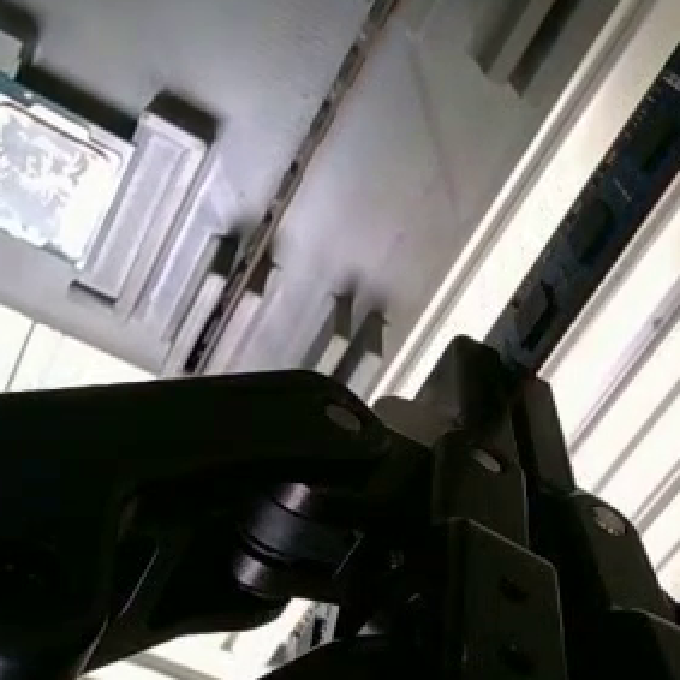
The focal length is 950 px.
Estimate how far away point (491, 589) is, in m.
0.089
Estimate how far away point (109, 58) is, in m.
0.234
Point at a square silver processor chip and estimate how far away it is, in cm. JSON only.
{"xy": [42, 169], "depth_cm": 23.6}
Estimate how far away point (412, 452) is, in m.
0.117
